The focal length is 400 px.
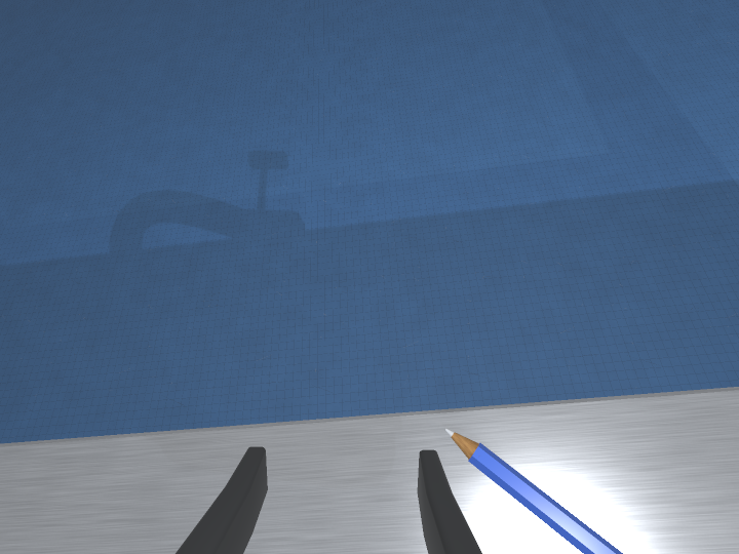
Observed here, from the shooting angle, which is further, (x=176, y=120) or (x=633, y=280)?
(x=176, y=120)

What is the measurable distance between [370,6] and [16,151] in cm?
139.3

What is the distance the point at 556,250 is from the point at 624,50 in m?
0.797

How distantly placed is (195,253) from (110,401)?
0.415 metres

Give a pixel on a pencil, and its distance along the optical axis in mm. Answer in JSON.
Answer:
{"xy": [533, 498], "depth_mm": 175}

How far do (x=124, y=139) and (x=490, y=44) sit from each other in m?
1.291

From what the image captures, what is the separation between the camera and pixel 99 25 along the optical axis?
1717 millimetres

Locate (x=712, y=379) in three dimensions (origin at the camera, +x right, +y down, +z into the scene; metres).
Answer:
(0.696, 0.207, 0.802)

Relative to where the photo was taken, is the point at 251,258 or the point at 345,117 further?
the point at 345,117

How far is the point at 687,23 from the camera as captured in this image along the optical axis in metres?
1.282

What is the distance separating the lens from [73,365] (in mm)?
988

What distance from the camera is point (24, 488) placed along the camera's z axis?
213mm

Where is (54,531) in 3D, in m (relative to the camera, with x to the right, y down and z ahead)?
(-0.160, 0.130, 0.201)

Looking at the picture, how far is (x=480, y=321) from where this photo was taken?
914 mm

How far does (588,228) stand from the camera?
99.0 cm

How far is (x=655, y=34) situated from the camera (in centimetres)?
127.6

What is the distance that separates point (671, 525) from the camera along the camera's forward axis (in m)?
0.172

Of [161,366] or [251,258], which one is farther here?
[251,258]
